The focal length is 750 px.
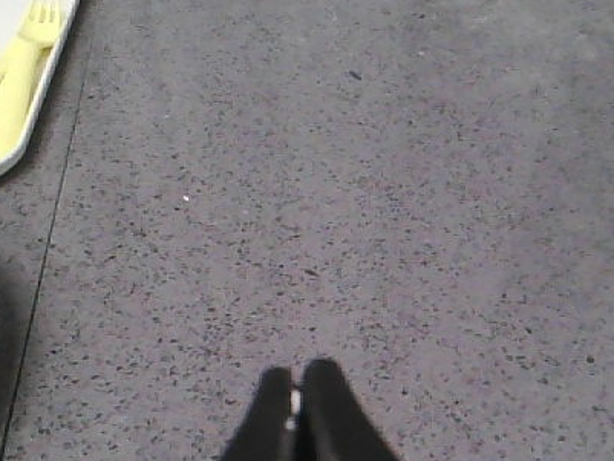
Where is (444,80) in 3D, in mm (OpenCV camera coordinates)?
(89, -97, 487)

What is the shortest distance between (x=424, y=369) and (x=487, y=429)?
0.115 feet

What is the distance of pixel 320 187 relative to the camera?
0.404 meters

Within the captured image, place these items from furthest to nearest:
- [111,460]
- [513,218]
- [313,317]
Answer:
1. [513,218]
2. [313,317]
3. [111,460]

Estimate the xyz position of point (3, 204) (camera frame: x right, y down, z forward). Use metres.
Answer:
(-0.153, -0.013, 0.380)

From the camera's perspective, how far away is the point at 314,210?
39.0 centimetres

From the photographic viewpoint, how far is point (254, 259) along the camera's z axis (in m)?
0.363

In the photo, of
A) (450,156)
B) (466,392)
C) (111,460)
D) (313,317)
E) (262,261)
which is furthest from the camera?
(450,156)

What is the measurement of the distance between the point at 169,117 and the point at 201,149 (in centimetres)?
3.6

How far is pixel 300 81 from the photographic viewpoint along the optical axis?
47.7 centimetres

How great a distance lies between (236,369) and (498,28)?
345 millimetres

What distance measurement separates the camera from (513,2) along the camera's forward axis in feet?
1.868

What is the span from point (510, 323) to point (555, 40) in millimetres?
271

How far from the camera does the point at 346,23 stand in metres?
0.534

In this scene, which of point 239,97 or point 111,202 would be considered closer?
point 111,202

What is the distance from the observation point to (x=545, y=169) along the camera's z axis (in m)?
0.427

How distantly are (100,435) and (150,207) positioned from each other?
13.0cm

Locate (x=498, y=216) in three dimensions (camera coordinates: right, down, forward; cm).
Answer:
(10.0, -0.7, 39.5)

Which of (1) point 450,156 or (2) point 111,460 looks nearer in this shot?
(2) point 111,460

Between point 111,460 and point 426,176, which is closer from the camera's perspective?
point 111,460

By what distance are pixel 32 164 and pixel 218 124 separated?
0.105m

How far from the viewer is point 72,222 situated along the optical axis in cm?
37.4

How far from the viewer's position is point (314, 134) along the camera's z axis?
17.25 inches
